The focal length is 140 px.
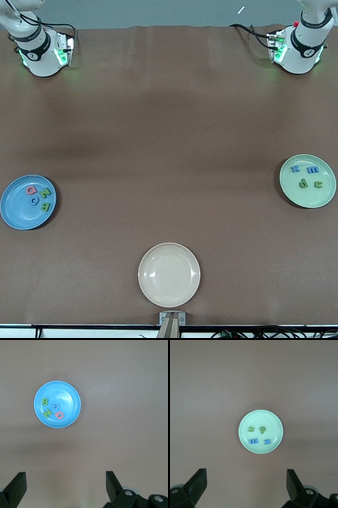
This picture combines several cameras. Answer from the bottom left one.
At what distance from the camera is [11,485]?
114mm

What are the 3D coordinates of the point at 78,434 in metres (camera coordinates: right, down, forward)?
(-0.025, 0.047, 0.612)

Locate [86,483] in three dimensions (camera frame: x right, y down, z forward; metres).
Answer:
(0.012, 0.286, 0.644)

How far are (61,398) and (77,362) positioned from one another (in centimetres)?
16.5

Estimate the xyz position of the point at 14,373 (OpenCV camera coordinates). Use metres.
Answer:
(-0.302, -0.219, 0.564)

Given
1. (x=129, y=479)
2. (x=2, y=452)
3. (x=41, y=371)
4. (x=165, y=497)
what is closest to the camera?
(x=165, y=497)

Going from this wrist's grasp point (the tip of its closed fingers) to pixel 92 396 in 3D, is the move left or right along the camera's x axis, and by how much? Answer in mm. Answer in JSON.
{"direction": "right", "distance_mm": 57}

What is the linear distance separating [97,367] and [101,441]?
322 millimetres

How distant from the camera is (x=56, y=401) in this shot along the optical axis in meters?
0.58

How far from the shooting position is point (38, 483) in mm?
633

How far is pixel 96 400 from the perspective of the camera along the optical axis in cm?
59.5

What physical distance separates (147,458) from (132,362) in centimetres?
43.4

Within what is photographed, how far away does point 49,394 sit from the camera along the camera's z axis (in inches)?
22.78

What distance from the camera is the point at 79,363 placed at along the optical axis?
57.1cm

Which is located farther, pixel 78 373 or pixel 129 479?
pixel 129 479

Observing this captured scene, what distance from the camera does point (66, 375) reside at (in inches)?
22.65

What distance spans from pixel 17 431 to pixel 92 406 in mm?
361

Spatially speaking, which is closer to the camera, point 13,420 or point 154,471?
point 13,420

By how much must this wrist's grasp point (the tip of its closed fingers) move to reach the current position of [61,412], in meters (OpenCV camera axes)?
(-0.078, -0.110, 0.427)

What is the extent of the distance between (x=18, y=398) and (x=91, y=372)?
338mm

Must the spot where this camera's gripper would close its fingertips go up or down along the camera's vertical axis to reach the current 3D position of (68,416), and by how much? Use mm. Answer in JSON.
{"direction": "up", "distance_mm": 92}

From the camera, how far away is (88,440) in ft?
2.03

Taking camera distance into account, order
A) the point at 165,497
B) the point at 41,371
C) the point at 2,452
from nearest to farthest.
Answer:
the point at 165,497 → the point at 41,371 → the point at 2,452

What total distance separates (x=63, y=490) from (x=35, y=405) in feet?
1.38

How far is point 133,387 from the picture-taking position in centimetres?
59.5

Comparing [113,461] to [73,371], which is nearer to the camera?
[73,371]

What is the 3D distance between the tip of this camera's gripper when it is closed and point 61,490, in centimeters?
55.3
